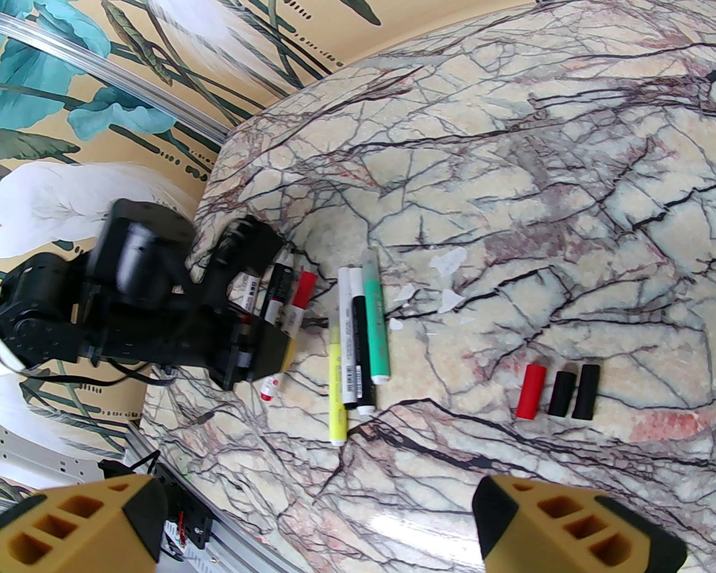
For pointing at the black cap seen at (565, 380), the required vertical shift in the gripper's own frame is down.
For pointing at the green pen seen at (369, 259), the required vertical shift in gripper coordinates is down.
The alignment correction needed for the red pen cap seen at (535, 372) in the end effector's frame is 14.3 cm to the right and 6.7 cm down.
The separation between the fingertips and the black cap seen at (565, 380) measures 19.8 cm.
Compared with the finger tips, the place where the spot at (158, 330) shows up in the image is higher.
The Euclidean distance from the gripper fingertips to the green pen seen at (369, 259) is 30.0 cm.
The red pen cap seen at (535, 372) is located 19.5 cm from the end effector's fingertips.
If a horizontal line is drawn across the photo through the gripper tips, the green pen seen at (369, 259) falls above it.
